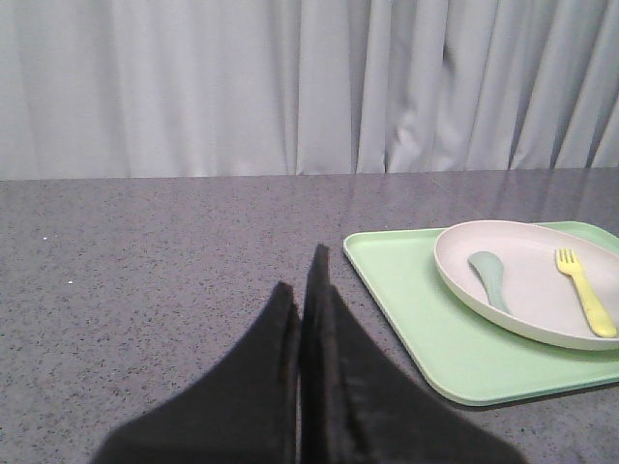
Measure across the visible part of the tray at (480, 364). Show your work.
Physical size: about 26.3 cm
Edge pixels: (343, 243), (558, 391)
Apparent size = sqrt((558 - 343)^2 + (391 - 243)^2) = 261 px
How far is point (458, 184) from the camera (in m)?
0.823
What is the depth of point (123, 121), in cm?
69.4
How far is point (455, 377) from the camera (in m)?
0.391
